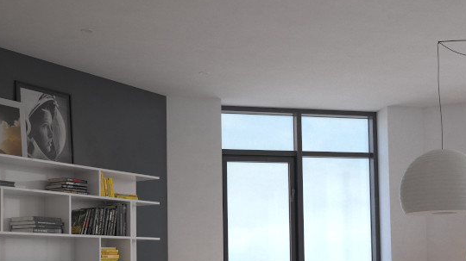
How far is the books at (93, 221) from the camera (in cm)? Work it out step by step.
Endpoints: (94, 208), (93, 234)
True size ≈ 24.0 cm
Size in pixels = √((94 - 93)² + (234 - 208)²) = 26 px
Focal length ≈ 770 px
Depth = focal length × true size / size in pixels = 770 × 24.0 / 26 = 710.8 cm
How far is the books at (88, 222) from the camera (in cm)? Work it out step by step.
Endpoints: (90, 207), (89, 234)
True size ≈ 23.9 cm
Size in pixels = √((90 - 89)² + (234 - 207)²) = 27 px
Depth = focal length × true size / size in pixels = 770 × 23.9 / 27 = 681.6 cm
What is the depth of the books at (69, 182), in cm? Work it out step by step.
Endpoints: (48, 181), (87, 182)
True size ≈ 34.0 cm
Size in pixels = √((87 - 48)² + (182 - 181)²) = 39 px
Depth = focal length × true size / size in pixels = 770 × 34.0 / 39 = 671.3 cm
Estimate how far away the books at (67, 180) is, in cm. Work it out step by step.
Endpoints: (48, 179), (87, 181)
True size ≈ 34.4 cm
Size in pixels = √((87 - 48)² + (181 - 179)²) = 39 px
Depth = focal length × true size / size in pixels = 770 × 34.4 / 39 = 679.2 cm
